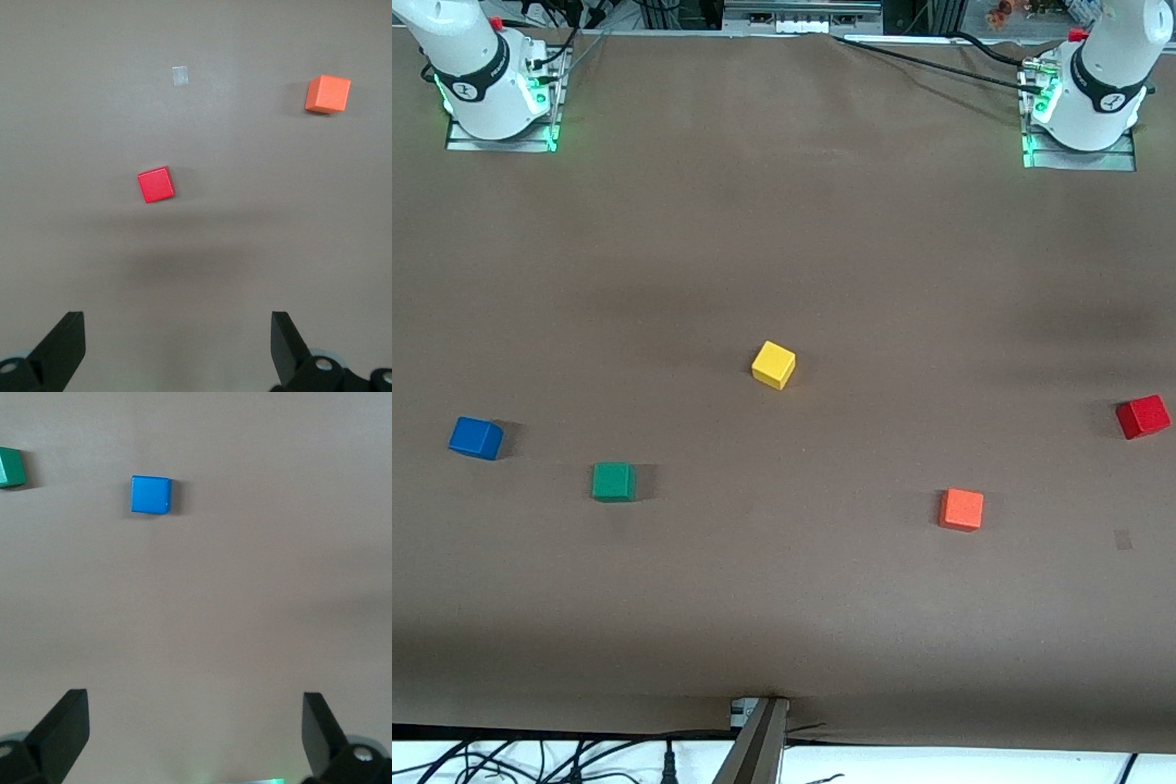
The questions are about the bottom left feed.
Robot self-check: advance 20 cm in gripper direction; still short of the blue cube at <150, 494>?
Yes.

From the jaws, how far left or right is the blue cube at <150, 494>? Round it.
9 cm to the left.

